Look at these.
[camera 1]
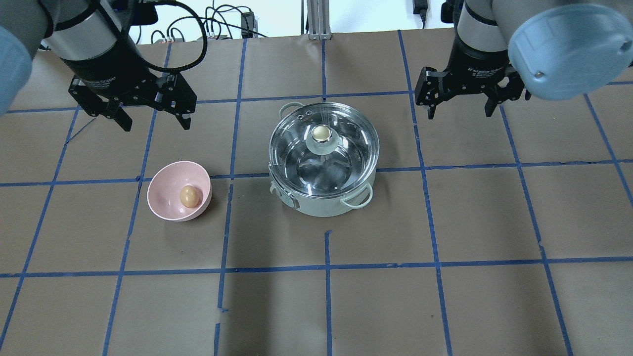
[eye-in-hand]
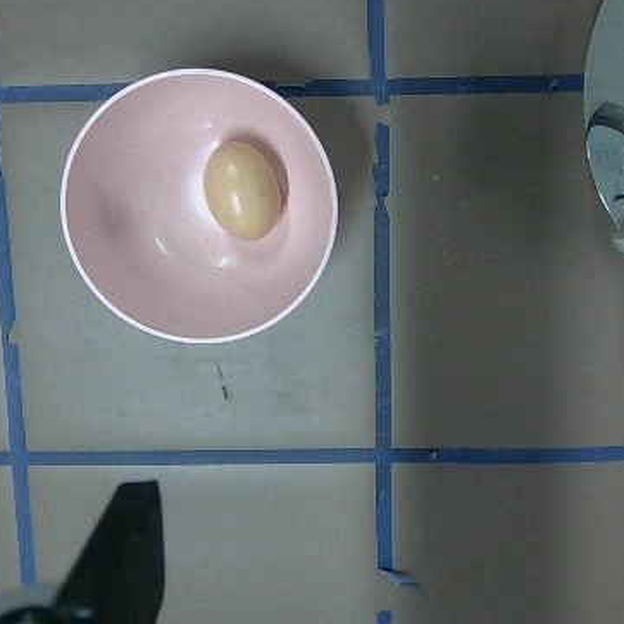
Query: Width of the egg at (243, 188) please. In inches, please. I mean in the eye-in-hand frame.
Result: about 2.1 in
